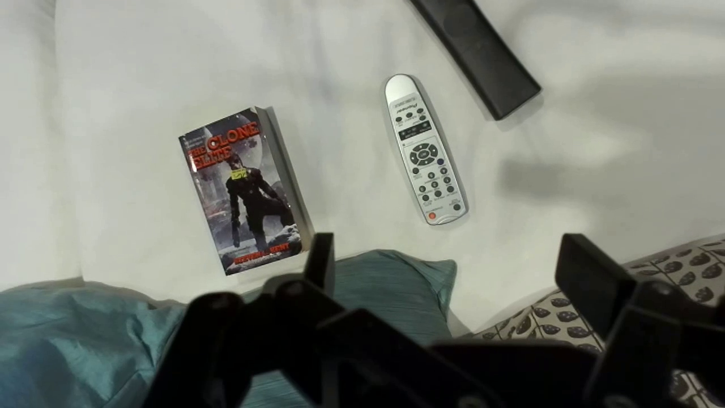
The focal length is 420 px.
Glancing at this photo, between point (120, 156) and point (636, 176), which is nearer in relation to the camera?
point (636, 176)

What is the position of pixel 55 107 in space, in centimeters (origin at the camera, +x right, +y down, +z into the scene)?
(-41.6, -13.1, 55.9)

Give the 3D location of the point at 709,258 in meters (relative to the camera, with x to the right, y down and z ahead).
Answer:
(0.319, 0.049, 0.386)

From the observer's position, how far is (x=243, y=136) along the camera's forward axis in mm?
466

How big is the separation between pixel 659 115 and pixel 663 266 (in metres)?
0.149

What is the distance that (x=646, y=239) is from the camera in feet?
1.402

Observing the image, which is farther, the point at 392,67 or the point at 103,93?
the point at 103,93

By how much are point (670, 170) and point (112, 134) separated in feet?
2.124

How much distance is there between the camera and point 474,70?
0.427 m

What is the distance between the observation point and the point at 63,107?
555 mm

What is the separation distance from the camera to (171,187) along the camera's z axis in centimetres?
52.8

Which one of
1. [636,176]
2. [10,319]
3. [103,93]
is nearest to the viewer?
[636,176]

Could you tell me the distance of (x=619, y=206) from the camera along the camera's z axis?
1.409 feet

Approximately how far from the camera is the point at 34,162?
574mm

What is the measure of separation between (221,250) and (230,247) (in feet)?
0.044

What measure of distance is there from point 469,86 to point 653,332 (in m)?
0.391

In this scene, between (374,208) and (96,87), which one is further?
(96,87)

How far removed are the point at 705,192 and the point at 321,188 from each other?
396mm

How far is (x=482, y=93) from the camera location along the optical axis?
429mm

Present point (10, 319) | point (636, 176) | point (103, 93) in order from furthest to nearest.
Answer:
point (103, 93) > point (10, 319) > point (636, 176)

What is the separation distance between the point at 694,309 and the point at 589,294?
0.029m

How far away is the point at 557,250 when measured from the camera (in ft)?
1.458

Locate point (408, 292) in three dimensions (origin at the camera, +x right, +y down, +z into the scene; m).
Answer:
(0.045, 0.092, 0.440)
